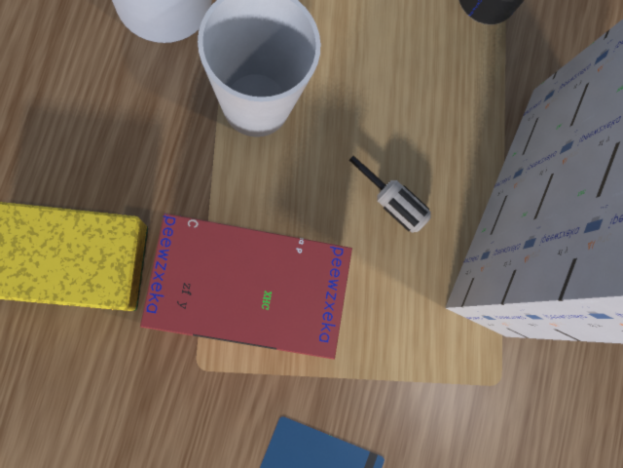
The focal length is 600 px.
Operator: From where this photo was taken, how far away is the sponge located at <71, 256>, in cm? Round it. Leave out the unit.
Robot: 41
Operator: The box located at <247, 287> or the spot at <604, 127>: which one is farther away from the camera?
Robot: box located at <247, 287>
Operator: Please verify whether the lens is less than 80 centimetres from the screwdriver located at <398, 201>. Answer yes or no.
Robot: yes
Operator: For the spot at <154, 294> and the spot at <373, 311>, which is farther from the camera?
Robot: spot at <373, 311>
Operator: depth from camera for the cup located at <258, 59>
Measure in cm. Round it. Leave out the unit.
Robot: 46
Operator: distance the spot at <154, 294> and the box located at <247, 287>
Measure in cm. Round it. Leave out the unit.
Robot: 6
